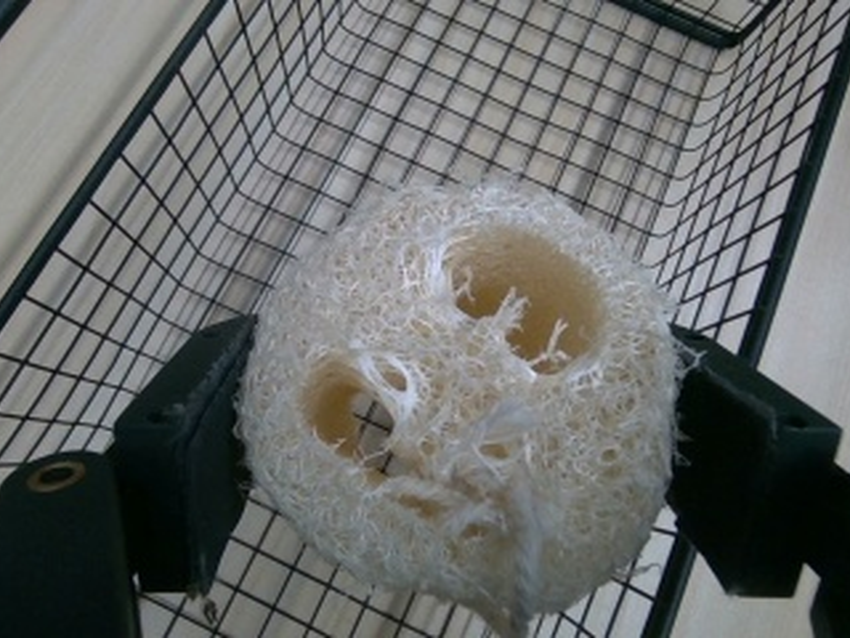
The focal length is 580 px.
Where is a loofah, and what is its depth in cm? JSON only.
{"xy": [524, 424], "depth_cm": 7.0}
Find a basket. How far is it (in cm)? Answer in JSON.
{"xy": [652, 107], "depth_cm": 22.6}
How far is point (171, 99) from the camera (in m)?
0.217
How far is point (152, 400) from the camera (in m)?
0.072
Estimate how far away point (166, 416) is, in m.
0.069
